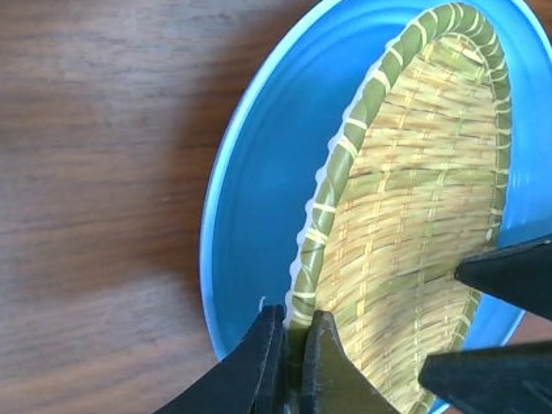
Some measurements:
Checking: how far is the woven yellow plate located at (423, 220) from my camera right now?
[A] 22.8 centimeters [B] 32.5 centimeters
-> [A] 22.8 centimeters
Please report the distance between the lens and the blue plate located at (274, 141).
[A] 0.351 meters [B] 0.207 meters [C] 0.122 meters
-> [B] 0.207 meters
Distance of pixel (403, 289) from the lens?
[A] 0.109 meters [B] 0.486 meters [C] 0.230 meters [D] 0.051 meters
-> [C] 0.230 meters
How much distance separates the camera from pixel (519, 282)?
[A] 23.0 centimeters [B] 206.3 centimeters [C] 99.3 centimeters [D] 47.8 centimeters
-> [A] 23.0 centimeters
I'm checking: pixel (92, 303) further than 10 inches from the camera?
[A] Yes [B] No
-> [B] No
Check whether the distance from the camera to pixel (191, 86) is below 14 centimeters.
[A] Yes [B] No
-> [B] No
